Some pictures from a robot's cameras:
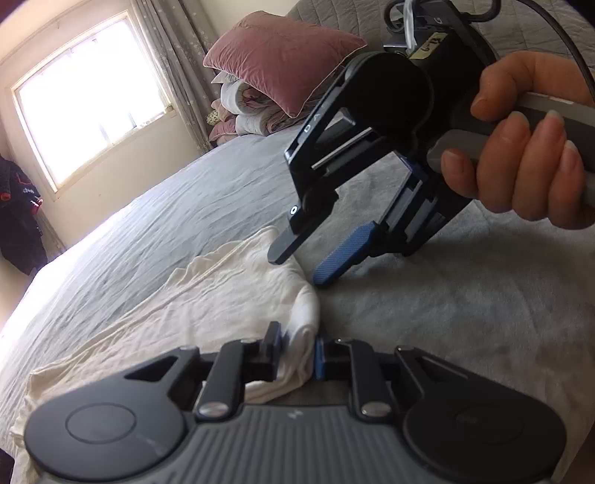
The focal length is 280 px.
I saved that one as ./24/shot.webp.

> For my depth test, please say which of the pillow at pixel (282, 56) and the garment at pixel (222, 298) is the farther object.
the pillow
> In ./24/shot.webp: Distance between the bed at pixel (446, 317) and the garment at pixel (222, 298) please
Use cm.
16 centimeters
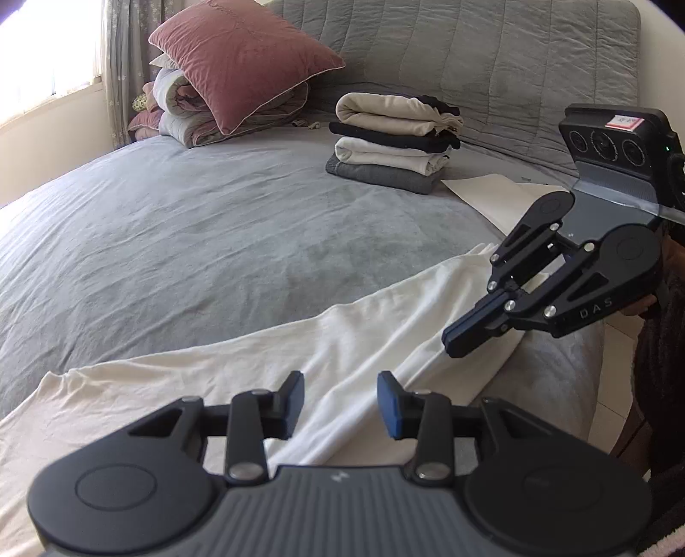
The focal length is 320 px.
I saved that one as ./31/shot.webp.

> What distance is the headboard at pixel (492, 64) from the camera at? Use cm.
60 centimeters
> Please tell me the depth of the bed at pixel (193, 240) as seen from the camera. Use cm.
37 centimeters
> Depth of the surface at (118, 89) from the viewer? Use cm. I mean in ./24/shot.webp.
187 centimeters
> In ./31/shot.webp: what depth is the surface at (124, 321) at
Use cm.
25 centimeters
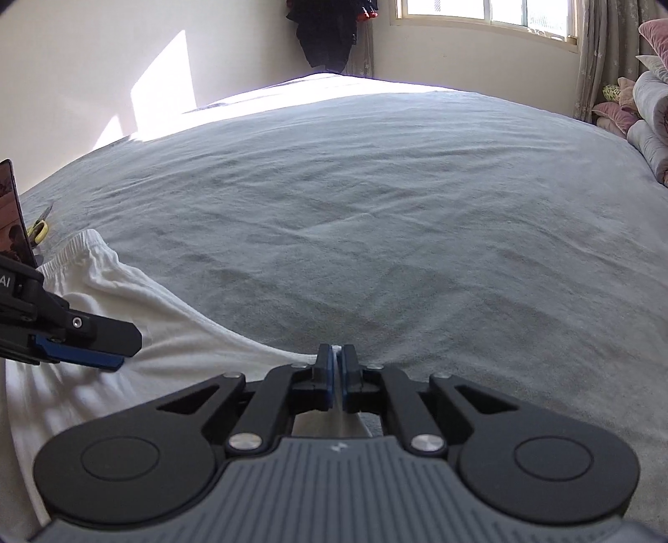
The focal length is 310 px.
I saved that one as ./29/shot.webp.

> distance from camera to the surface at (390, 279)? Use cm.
20 centimeters
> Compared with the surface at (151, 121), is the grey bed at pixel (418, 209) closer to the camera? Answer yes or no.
yes
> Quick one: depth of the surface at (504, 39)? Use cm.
145 centimeters
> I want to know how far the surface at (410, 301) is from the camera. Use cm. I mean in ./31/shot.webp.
27 centimeters
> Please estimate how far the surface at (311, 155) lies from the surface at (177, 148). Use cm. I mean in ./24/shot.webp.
256 centimeters
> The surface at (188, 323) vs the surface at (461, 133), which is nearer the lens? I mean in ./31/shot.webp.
the surface at (188, 323)
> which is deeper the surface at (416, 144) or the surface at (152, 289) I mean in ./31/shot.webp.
the surface at (416, 144)
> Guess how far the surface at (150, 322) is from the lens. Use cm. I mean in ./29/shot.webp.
17 centimeters
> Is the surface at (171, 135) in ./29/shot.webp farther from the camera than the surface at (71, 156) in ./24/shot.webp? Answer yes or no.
no
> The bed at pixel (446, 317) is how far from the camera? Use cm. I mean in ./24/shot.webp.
13 centimeters
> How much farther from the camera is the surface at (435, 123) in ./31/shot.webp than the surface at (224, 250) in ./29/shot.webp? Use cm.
19 centimeters
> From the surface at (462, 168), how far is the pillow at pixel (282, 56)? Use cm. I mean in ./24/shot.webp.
98 centimeters
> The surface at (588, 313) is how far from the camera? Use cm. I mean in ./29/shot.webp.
17 centimeters
